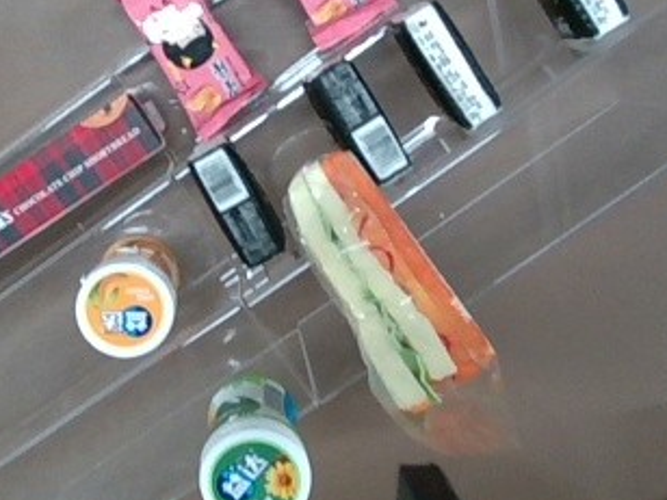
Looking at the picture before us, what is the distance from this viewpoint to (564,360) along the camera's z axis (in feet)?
2.192

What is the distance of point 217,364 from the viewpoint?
0.637 meters

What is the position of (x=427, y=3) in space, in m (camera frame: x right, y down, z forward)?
(0.052, -0.138, 0.468)

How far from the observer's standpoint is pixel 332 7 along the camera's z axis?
1.766ft

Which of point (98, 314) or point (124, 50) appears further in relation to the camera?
point (124, 50)

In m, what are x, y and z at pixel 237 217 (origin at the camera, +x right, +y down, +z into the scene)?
(-0.056, -0.019, 0.479)

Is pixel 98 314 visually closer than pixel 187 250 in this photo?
Yes

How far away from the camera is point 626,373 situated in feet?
2.215

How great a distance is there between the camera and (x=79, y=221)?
0.594 meters

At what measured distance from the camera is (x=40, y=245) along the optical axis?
0.598 metres

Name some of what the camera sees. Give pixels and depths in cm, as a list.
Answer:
- sandwich [390, 284]: 42.4 cm
- green-lidded jar [254, 472]: 41.7 cm

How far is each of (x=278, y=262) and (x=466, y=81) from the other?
15.1cm

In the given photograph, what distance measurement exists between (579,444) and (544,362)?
72 mm

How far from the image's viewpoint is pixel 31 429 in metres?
0.606

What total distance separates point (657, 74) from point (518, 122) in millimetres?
104

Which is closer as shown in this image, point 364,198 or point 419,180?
point 364,198

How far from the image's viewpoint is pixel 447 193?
633mm

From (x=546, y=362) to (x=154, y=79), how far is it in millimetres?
363
